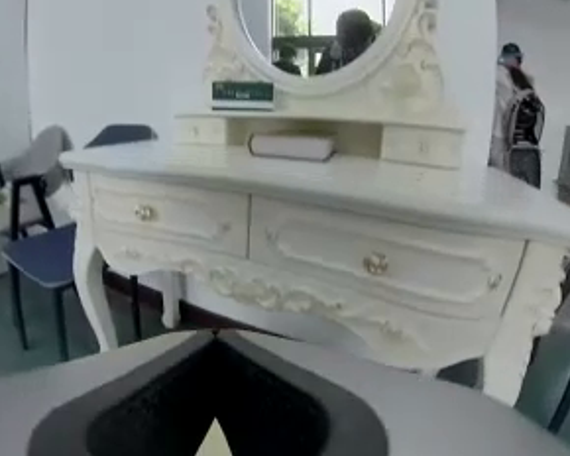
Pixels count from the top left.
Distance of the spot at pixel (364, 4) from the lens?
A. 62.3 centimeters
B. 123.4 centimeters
A
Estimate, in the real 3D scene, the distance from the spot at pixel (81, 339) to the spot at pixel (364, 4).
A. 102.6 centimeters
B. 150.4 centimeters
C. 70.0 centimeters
B
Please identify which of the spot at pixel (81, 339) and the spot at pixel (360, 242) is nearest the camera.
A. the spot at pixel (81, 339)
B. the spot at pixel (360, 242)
B
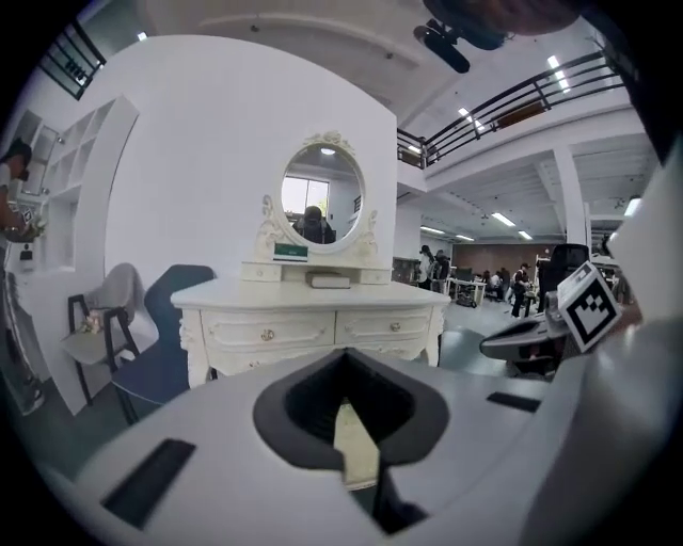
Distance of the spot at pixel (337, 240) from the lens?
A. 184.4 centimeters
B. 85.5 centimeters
B
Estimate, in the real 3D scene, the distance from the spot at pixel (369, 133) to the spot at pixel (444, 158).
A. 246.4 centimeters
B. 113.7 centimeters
A
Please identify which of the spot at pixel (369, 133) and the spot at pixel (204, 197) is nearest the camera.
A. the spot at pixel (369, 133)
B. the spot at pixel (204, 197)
B
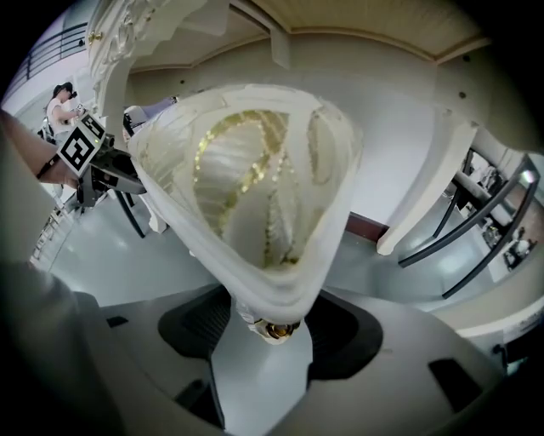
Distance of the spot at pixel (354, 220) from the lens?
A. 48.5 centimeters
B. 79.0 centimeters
A
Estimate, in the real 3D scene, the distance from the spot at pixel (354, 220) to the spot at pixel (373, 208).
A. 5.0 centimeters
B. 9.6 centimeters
B
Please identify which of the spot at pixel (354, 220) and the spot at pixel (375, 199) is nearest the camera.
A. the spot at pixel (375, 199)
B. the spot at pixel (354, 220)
A
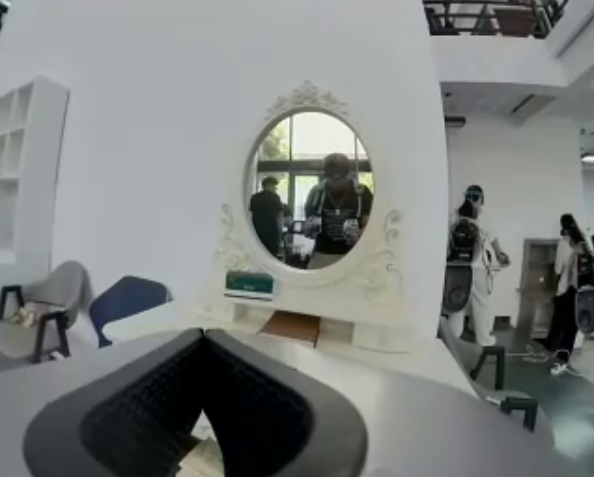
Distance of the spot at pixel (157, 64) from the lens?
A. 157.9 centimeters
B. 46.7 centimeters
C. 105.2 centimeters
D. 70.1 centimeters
C
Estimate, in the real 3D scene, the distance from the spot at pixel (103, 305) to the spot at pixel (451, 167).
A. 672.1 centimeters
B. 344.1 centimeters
B
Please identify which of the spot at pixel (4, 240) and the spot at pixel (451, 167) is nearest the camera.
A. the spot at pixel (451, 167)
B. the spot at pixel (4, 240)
B
